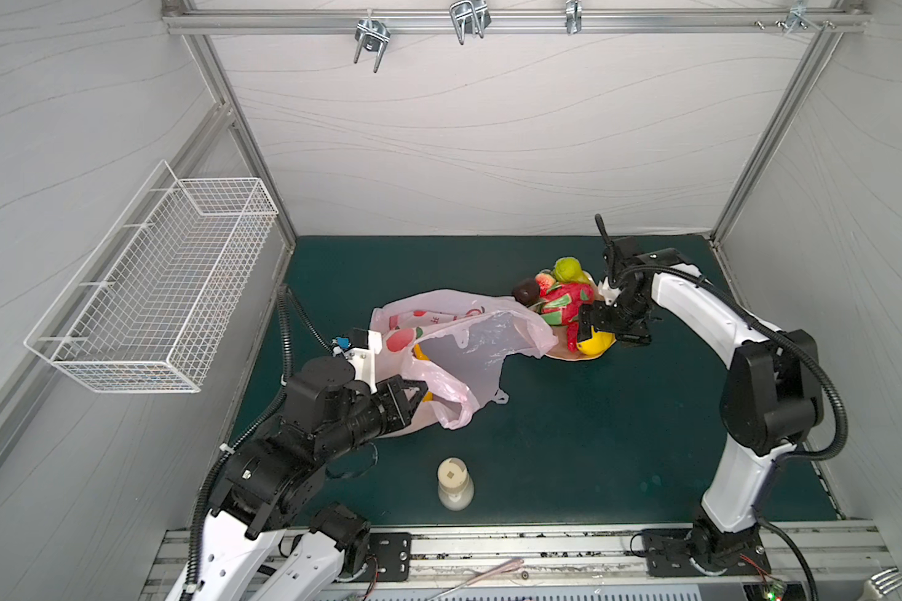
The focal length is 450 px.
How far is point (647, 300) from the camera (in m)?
0.688
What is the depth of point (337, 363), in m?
0.517
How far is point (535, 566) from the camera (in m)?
0.745
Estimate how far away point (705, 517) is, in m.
0.674
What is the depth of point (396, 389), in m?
0.577
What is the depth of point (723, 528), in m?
0.638
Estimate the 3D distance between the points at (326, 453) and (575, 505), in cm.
49.9
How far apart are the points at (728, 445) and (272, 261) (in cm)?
113.8
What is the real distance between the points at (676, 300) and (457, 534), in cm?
54.6
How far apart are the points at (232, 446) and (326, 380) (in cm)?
12.3
